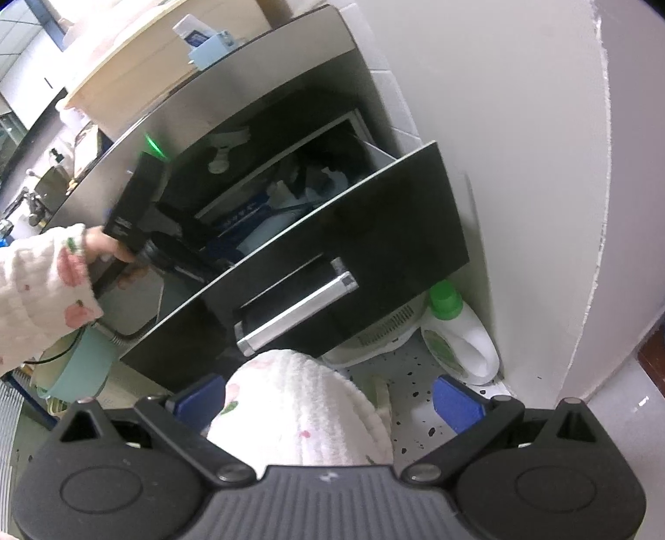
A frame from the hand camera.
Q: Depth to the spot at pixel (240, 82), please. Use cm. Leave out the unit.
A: 34.5
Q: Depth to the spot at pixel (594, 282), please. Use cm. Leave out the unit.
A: 20.7
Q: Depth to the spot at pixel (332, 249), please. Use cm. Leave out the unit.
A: 34.2
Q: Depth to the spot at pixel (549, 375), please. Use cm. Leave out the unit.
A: 37.6
